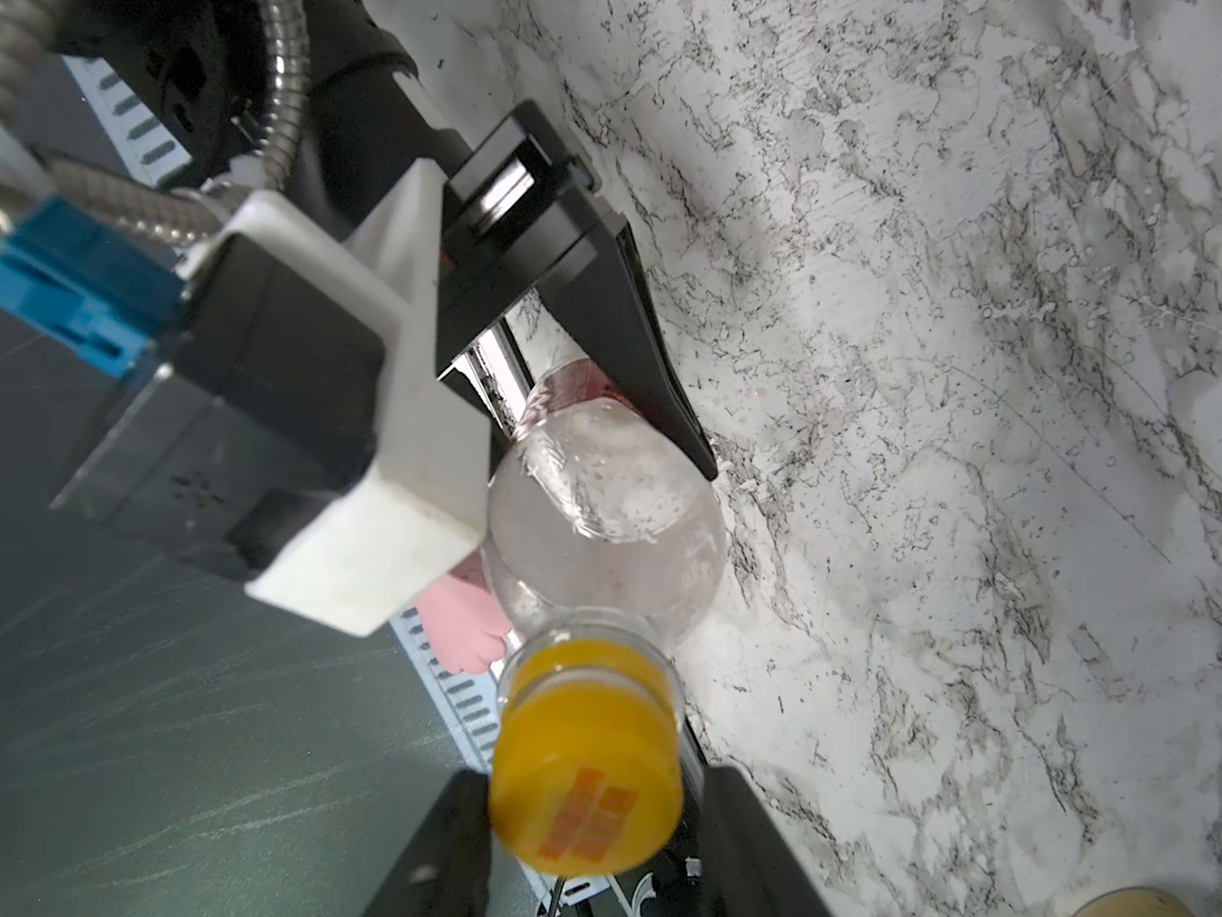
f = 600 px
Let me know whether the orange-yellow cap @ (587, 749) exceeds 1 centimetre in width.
yes
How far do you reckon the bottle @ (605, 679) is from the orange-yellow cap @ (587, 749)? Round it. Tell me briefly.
It comes to 1 centimetre.
